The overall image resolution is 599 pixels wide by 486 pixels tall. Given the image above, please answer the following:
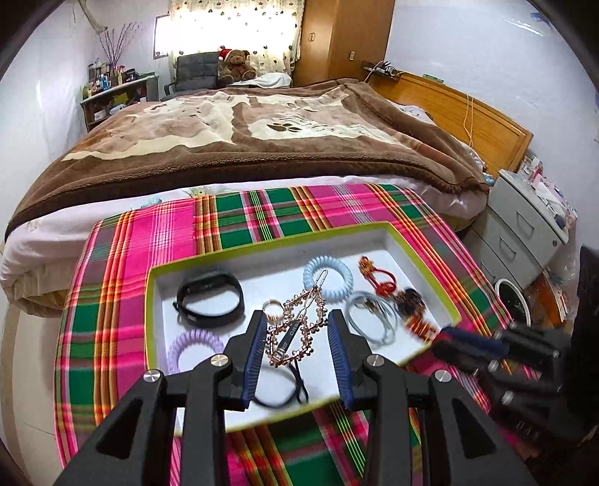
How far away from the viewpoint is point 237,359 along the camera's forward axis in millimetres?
81

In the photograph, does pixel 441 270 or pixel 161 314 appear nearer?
pixel 161 314

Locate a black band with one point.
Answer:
(210, 299)

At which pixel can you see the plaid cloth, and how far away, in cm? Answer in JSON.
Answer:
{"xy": [124, 299], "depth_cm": 19.2}

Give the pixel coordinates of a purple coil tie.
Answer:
[193, 346]

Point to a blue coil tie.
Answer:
[328,271]

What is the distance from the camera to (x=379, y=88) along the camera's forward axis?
56.31 inches

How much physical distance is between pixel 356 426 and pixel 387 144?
2.517ft

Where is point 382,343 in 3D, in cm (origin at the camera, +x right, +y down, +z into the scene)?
(8.2, 8.2, 19.7)

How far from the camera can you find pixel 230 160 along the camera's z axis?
42.0cm

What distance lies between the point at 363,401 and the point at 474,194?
0.878 metres

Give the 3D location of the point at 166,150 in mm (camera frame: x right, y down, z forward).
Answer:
(-364, -303, 525)

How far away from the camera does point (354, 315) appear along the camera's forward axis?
21.4 cm

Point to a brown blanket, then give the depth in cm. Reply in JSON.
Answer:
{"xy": [243, 142], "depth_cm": 57.4}

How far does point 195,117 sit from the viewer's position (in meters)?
0.751

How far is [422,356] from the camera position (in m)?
0.189

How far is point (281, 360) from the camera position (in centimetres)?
12.0

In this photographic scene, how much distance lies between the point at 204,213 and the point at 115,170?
1.308 ft

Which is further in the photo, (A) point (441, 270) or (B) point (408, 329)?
(A) point (441, 270)

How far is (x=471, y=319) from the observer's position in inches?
8.65

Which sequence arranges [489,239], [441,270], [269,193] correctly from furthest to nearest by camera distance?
[489,239] > [269,193] > [441,270]

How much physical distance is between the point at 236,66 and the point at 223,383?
8.275ft
